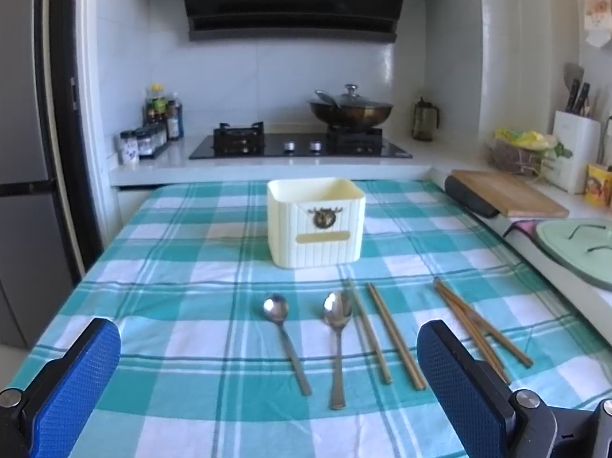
The camera is separated from the green checked cloth by 315 mm.
The steel spoon at (274, 306) lies at a distance from the green checked cloth at (204, 428) of about 208 mm.
The cream ribbed utensil box is approximately 162 mm in width.
The depth of the cream ribbed utensil box is 575 mm.
